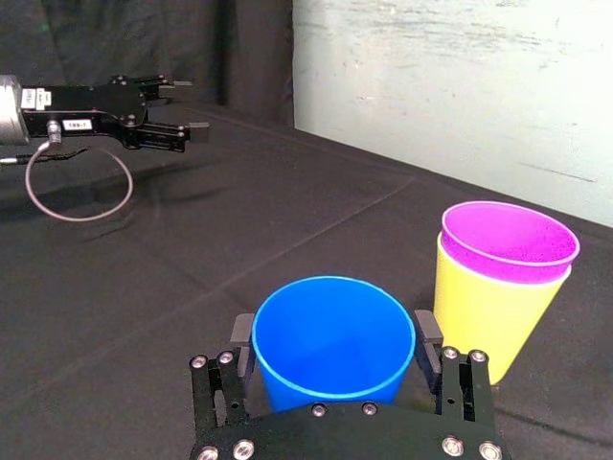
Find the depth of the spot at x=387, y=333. 174 mm
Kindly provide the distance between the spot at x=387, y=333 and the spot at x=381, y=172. 351 mm
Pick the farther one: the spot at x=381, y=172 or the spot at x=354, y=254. the spot at x=381, y=172
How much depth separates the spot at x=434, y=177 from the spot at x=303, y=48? 466 mm
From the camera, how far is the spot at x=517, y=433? 194 mm
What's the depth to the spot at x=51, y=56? 632 mm
